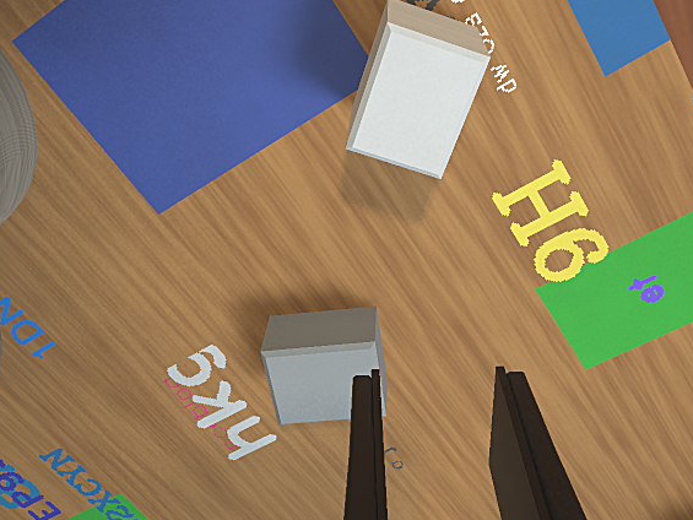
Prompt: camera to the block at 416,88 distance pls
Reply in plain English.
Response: The photo places the block at 416,88 at a depth of 16.9 centimetres.

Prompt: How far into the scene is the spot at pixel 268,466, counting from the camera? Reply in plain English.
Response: The distance from the camera to the spot at pixel 268,466 is 27.6 centimetres.

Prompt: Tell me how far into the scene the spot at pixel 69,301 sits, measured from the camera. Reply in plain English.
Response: From the lens, the spot at pixel 69,301 is about 24.5 centimetres away.

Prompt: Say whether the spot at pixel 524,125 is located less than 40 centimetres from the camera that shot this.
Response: yep

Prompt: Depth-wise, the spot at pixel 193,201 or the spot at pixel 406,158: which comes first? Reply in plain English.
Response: Of the spot at pixel 193,201 and the spot at pixel 406,158, nearest the camera position is the spot at pixel 406,158.

